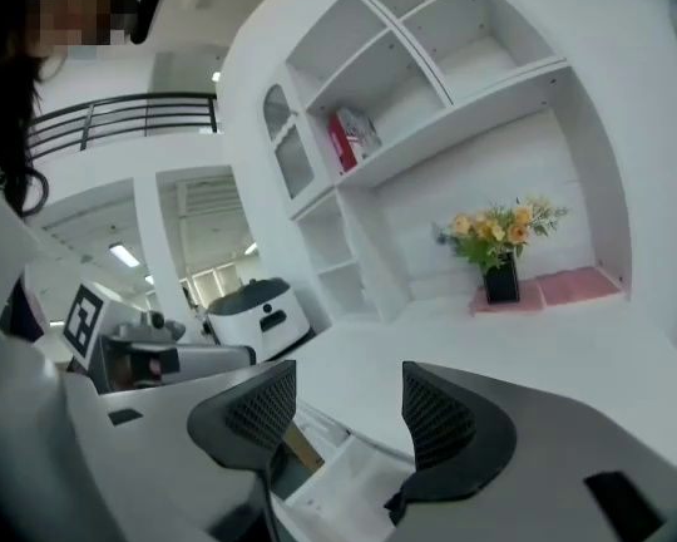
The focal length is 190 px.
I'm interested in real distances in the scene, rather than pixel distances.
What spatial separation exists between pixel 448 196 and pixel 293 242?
0.970 metres

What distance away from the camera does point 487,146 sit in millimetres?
415

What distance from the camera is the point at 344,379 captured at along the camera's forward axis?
17.47 inches

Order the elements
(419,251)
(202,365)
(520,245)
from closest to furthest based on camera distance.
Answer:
(202,365)
(520,245)
(419,251)

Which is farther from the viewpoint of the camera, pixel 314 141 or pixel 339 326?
pixel 339 326

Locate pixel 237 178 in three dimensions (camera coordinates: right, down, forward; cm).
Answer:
(-99.4, -88.7, 164.0)

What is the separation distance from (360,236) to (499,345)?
50.2cm

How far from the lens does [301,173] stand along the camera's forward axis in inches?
27.05

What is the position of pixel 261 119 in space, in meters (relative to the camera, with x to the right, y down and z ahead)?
(-0.383, -0.719, 0.738)

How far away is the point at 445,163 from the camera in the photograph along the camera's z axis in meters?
0.525

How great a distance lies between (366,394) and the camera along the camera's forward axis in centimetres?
36.3

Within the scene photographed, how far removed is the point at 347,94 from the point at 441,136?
383 millimetres

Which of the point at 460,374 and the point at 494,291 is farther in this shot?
the point at 494,291

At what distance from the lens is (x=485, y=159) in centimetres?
43.4

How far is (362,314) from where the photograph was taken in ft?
2.694

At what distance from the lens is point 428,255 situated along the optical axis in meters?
0.681

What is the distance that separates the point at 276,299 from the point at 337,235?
508 millimetres
